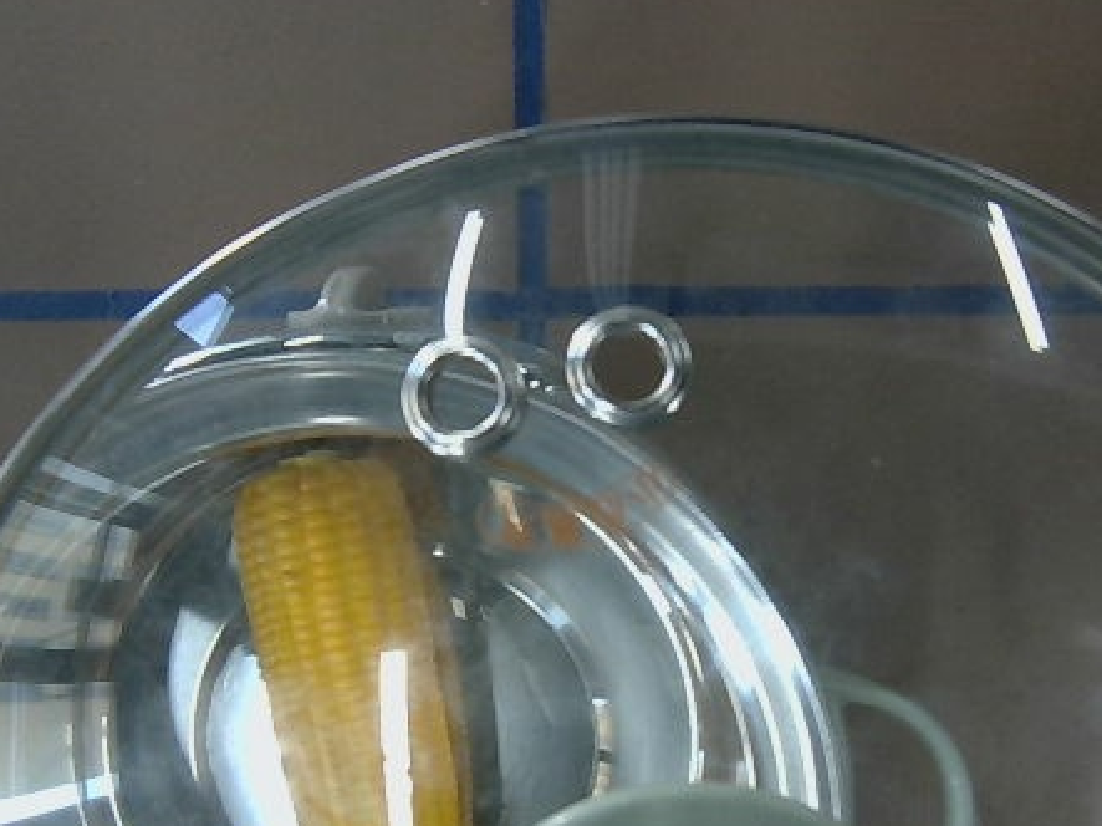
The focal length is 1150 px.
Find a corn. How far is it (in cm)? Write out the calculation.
Position in the image: (339, 588)
Edges: (285, 768), (460, 730)
Apparent span = sqrt((460 - 285)^2 + (768 - 730)^2) = 179 px
Real span ≈ 4.3 cm
Distance = focal length * real span / apparent span = 1150 * 4.3 / 179 = 27.6 cm
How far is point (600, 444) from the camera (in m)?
0.253
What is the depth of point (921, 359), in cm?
37.8
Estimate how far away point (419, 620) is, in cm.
27.3
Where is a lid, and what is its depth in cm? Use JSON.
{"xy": [351, 493], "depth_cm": 25.0}
